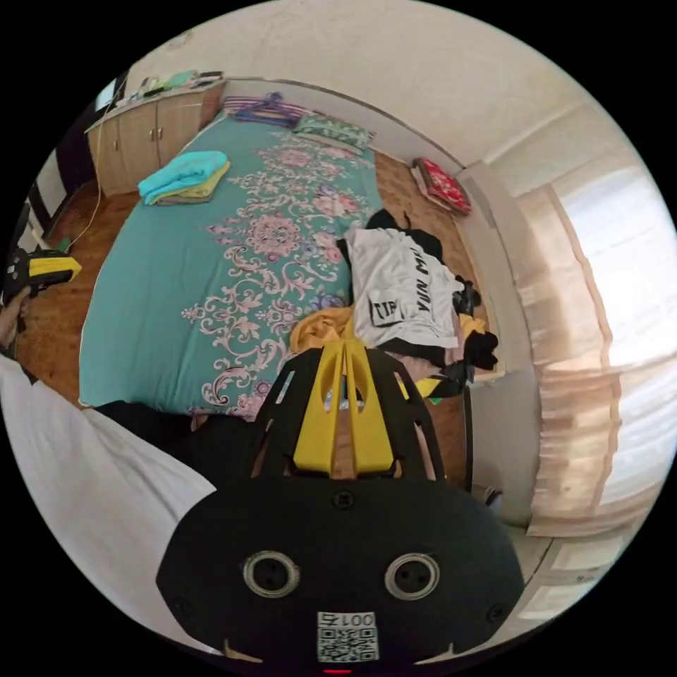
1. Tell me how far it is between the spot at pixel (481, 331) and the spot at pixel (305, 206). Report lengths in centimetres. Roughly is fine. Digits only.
132
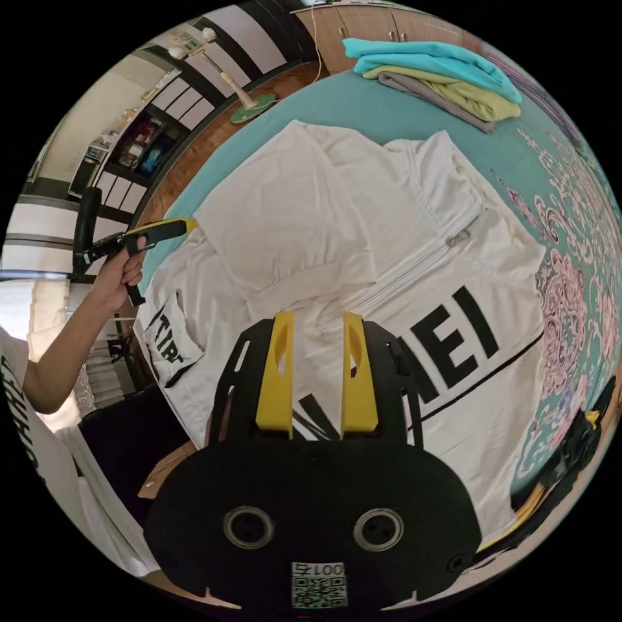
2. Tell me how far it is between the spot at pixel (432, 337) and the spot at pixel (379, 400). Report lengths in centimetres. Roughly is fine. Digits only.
16
